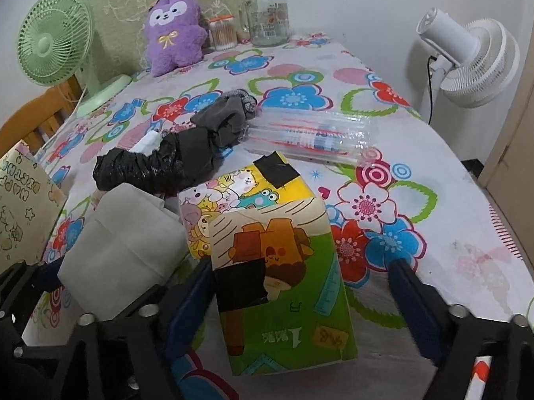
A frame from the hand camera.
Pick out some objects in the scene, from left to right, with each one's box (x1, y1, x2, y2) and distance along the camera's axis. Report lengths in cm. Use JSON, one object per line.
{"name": "black plastic bag", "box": [93, 128, 217, 195], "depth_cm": 15.8}
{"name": "yellow cartoon notebook", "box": [178, 152, 313, 259], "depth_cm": 14.3}
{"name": "cotton swab container", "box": [208, 15, 237, 51], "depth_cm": 42.3}
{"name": "green notebook", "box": [209, 197, 357, 375], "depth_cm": 8.7}
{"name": "clear plastic package", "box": [243, 108, 373, 166], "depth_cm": 17.1}
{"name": "white fan", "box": [417, 8, 520, 123], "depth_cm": 41.1}

